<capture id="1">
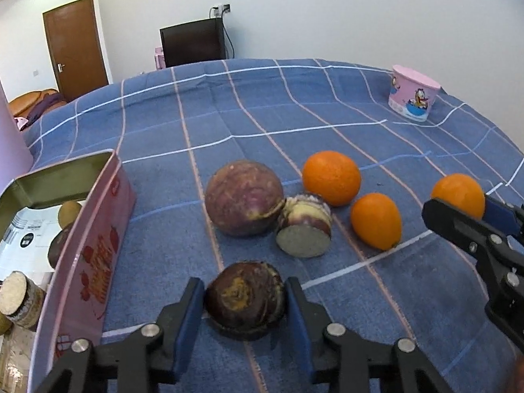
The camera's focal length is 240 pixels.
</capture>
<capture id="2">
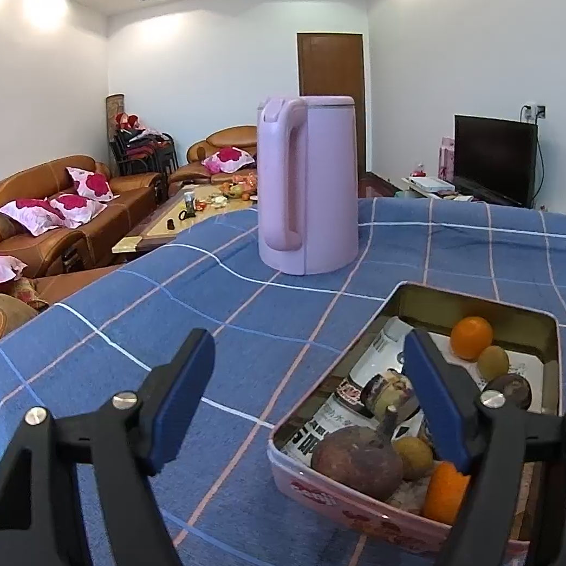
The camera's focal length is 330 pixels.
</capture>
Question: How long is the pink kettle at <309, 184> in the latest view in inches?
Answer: Roughly 8.3 inches.

